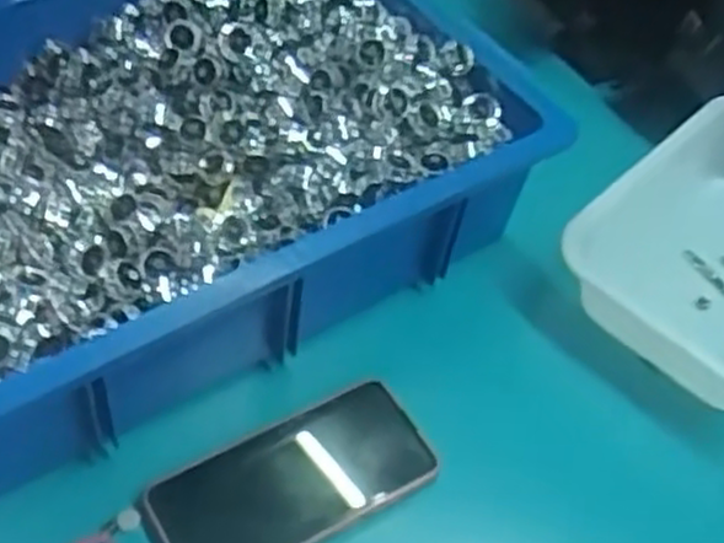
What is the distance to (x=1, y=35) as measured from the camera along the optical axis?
68.9 cm

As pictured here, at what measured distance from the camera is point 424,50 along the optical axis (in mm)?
718

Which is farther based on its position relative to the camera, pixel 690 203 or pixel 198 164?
pixel 690 203

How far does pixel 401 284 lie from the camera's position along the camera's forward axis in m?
0.673

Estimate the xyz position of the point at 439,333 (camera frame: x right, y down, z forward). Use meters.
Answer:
(0.056, 0.045, 0.673)

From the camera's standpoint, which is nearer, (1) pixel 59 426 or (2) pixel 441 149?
(1) pixel 59 426

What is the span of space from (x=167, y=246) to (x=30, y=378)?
0.459ft

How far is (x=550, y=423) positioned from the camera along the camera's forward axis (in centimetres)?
67.3

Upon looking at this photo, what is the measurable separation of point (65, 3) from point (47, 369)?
1.134 ft

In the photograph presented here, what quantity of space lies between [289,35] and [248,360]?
24.8 cm

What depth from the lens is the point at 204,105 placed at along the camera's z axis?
2.216ft

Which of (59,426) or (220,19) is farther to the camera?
(220,19)

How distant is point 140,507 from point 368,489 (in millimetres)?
136

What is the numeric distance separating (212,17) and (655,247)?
38.1 centimetres

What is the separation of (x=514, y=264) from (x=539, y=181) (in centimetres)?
6.7

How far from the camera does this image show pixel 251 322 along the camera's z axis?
60.3cm

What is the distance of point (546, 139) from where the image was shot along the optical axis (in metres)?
0.652

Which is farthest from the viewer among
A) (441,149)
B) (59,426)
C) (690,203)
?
(690,203)

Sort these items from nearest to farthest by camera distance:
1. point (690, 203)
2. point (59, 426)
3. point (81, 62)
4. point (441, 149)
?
point (59, 426)
point (441, 149)
point (81, 62)
point (690, 203)

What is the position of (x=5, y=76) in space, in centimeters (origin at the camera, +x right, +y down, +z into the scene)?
(-26.5, -14.4, 69.4)

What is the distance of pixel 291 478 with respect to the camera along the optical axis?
1.829 feet

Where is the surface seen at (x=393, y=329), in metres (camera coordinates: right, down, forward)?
(0.023, 0.042, 0.666)

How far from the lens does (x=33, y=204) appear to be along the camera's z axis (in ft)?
1.854
